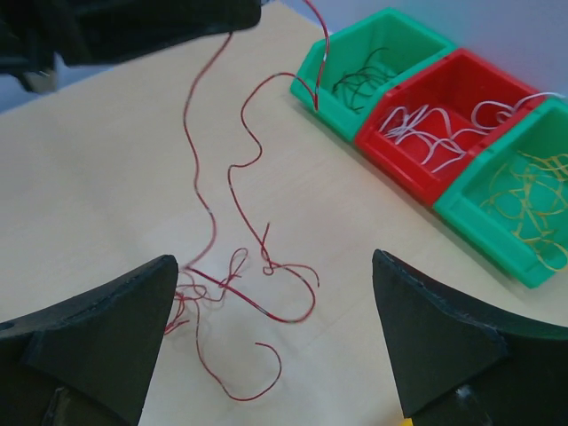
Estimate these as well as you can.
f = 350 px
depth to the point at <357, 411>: 29.5 centimeters
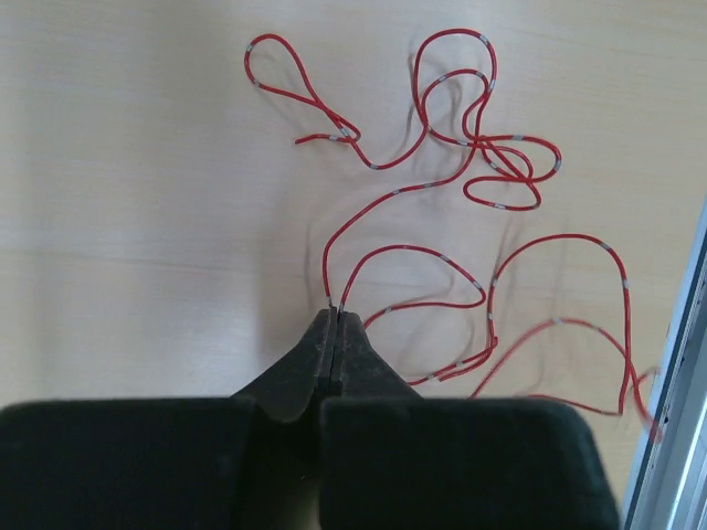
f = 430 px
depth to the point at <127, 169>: 15.3 centimeters
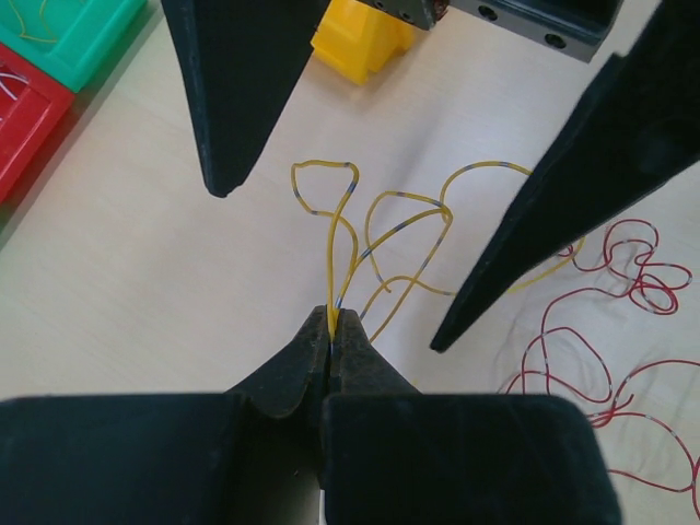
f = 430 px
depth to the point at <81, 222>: 35.0 centimeters
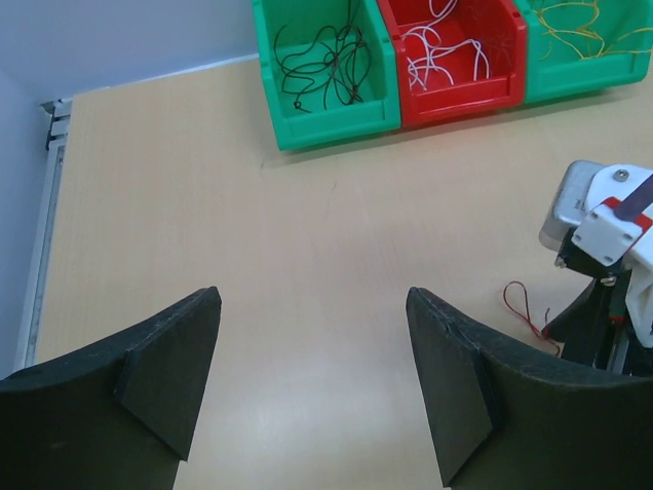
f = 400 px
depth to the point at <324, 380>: 31.8 centimeters
